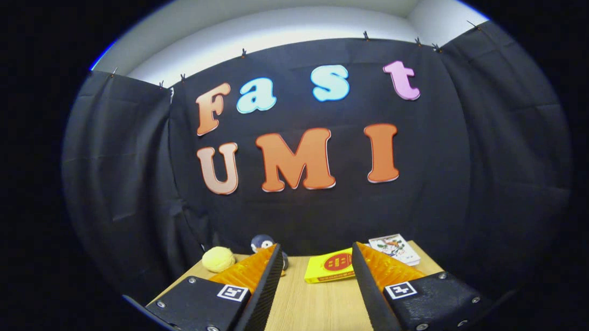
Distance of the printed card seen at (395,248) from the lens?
0.530 meters
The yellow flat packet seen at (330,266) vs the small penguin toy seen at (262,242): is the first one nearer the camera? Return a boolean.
true
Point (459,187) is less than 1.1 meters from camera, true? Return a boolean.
true
